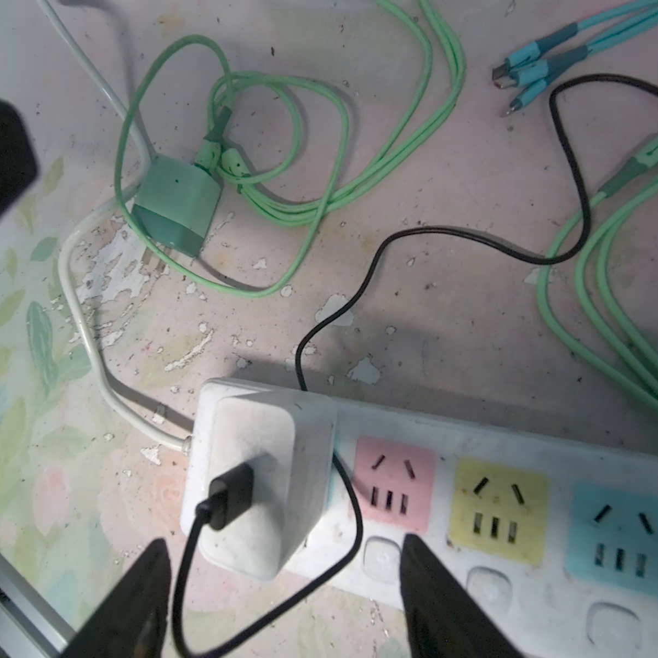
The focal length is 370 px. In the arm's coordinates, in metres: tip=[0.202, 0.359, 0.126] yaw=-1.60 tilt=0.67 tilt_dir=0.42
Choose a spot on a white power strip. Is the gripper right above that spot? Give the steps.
White power strip: pixel (616, 554)
Where the gripper would land: (316, 506)
Error right in the image ≈ 0.107 m
Error up in the image ≈ -0.018 m
Image right, in the arm's axes = (cos(yaw), sin(yaw)) = (cos(-1.60), sin(-1.60)) = (-0.029, -1.000)
Image up, in the arm's axes = (-sin(yaw), cos(yaw)) = (1.000, -0.029)
Move = error right × image right + error up × image up = 0.107 × (-0.029, -1.000) + (-0.018) × (1.000, -0.029) = (-0.021, -0.106) m
New position = tip + move = (0.202, 0.359) + (-0.021, -0.106) = (0.181, 0.253) m
Distance to move = √((-0.021)² + (-0.106)²) = 0.108 m
Lined up (within 0.02 m)? 0.108 ≥ 0.02, so no
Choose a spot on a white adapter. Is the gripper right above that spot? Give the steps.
White adapter: pixel (272, 430)
Where the gripper would land: (316, 506)
Error right in the image ≈ -0.008 m
Error up in the image ≈ 0.027 m
Image right, in the arm's axes = (cos(yaw), sin(yaw)) = (cos(-1.60), sin(-1.60)) = (-0.029, -1.000)
Image up, in the arm's axes = (-sin(yaw), cos(yaw)) = (1.000, -0.029)
Move = error right × image right + error up × image up = -0.008 × (-0.029, -1.000) + 0.027 × (1.000, -0.029) = (0.027, 0.007) m
New position = tip + move = (0.202, 0.359) + (0.027, 0.007) = (0.229, 0.366) m
Distance to move = √(0.027² + 0.007²) = 0.028 m
Lined up (within 0.02 m)? 0.028 ≥ 0.02, so no
